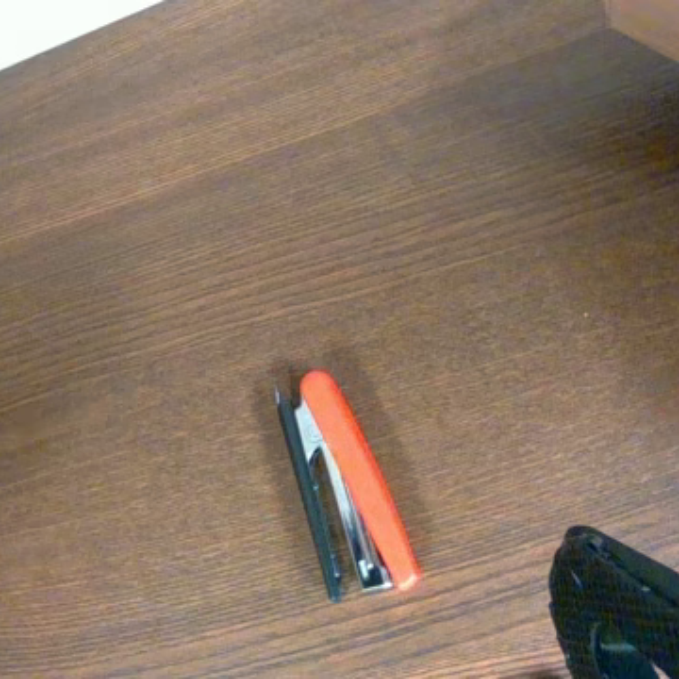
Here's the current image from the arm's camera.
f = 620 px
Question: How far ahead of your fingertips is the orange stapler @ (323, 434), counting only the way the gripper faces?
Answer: 16.2 cm.

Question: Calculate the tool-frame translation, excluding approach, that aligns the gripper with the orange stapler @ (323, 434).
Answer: 3.0 cm right, then 8.9 cm down.

